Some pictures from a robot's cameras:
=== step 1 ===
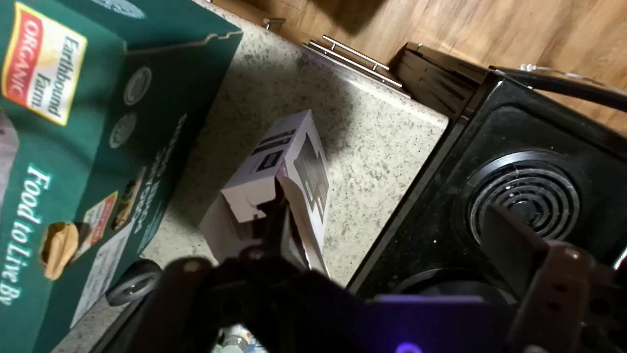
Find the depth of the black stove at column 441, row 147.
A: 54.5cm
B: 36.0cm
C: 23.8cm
A
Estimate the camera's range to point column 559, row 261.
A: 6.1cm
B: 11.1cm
B
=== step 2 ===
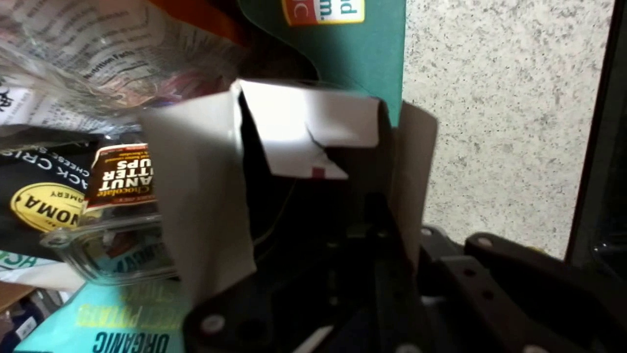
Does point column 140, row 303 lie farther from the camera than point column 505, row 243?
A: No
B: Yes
B
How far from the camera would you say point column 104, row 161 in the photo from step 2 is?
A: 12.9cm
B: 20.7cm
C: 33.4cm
C
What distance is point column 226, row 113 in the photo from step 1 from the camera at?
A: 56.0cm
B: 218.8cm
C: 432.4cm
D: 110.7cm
A
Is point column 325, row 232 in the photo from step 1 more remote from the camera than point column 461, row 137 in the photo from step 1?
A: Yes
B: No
A
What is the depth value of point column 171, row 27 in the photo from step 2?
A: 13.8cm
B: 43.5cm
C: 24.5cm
C
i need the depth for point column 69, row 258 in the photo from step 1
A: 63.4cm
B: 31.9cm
B
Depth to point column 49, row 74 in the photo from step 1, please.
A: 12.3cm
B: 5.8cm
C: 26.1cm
C
